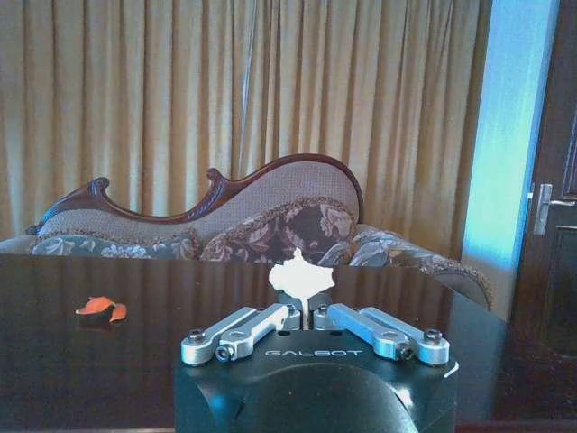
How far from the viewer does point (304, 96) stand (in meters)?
2.36

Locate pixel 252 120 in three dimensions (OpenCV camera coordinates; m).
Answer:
(-0.205, -0.639, 2.291)

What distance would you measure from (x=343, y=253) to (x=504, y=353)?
90.5 cm

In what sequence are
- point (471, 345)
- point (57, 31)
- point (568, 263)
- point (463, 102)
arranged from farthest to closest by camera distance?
point (463, 102), point (57, 31), point (568, 263), point (471, 345)

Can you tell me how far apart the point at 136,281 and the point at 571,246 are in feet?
6.24

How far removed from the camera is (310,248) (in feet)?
5.24

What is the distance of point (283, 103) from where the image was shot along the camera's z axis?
233.9 cm

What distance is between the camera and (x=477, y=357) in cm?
38.8

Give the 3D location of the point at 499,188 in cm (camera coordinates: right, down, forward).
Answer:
(114.4, -15.8, 186.4)

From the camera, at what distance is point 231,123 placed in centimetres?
227.6

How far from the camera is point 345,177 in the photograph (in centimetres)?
188.3

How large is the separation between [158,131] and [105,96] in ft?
1.23

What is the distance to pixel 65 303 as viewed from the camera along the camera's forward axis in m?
0.45

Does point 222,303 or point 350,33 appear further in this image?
point 350,33

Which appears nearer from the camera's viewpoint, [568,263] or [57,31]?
[568,263]

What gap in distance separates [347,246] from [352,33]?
5.437 ft

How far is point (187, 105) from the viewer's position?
2248 mm

